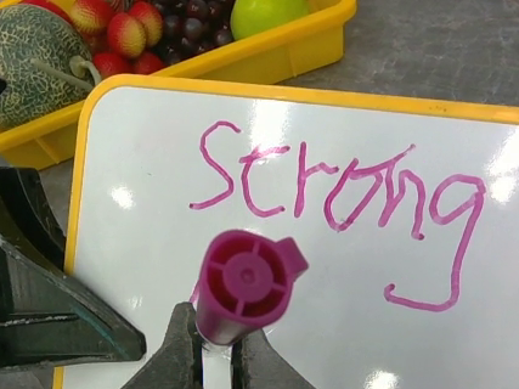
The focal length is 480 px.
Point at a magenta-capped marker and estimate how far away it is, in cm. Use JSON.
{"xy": [248, 272], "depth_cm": 7.3}
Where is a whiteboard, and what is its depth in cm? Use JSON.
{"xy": [453, 232], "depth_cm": 17.3}
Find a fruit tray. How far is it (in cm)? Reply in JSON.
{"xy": [308, 44], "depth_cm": 41.5}
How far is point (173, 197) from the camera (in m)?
0.219
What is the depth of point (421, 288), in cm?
18.0
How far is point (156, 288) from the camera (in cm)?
22.8
